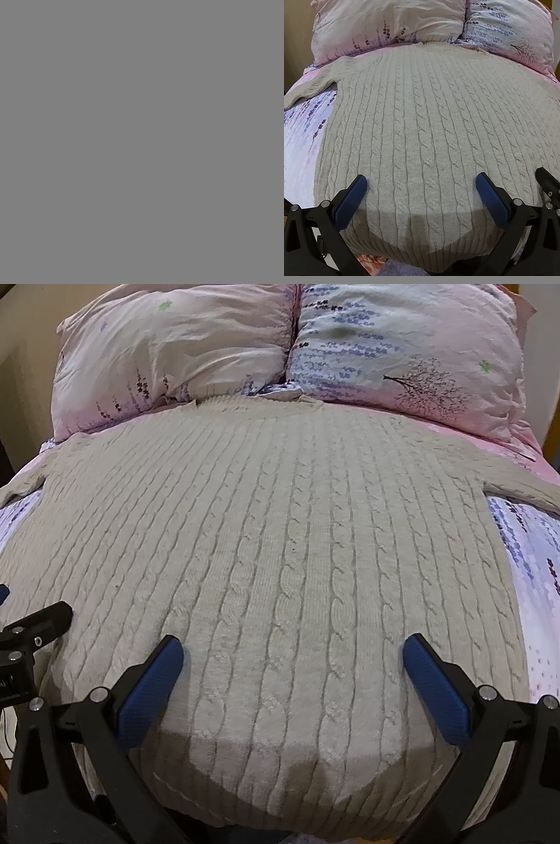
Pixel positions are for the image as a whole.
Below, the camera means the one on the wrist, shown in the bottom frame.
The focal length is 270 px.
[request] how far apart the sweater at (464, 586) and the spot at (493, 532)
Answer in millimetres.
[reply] 65 millimetres
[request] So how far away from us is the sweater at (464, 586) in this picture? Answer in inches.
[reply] 5.1 inches
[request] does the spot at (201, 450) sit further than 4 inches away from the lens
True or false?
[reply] True
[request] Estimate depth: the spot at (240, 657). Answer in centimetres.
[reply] 11.2 centimetres
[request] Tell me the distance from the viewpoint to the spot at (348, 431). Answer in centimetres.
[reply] 26.7 centimetres
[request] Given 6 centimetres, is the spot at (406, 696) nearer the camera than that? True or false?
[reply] False
